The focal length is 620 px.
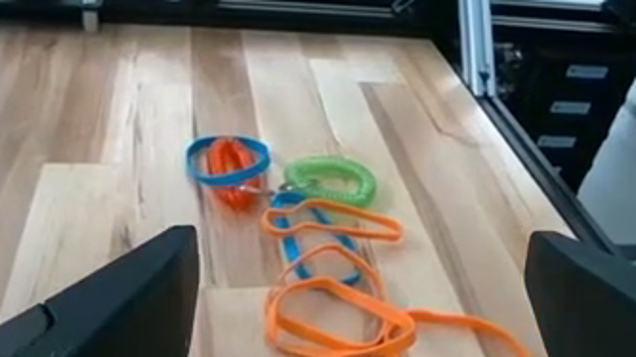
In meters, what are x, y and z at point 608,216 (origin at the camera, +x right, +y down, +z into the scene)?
(0.884, 0.116, 1.893)

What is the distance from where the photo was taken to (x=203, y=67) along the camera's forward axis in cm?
48.5

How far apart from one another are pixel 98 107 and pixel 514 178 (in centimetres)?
28.7

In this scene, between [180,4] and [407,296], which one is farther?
[180,4]

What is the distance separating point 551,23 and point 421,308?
1.369ft

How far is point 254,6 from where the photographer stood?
0.548m

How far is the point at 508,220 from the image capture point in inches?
14.99

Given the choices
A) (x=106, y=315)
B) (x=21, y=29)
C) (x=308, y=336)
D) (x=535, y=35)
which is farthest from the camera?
(x=535, y=35)

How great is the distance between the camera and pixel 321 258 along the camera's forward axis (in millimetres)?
329

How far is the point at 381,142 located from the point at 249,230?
0.132m

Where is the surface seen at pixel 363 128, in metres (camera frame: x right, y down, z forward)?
(0.033, -0.036, 0.443)

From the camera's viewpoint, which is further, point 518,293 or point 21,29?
point 21,29

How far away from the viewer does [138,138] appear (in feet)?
1.300

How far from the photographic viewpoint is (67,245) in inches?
12.36

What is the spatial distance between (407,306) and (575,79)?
421 mm

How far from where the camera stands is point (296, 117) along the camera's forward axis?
443mm

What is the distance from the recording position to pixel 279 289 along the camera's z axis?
30.4cm

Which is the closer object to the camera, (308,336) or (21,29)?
(308,336)

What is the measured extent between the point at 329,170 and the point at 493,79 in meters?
0.203

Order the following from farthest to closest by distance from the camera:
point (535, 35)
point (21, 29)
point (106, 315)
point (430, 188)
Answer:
point (535, 35) > point (21, 29) > point (430, 188) > point (106, 315)

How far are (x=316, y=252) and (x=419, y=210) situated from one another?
80mm

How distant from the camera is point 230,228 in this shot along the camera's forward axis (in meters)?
0.342

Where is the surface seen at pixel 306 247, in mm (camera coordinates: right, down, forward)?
(-6, 37, 334)
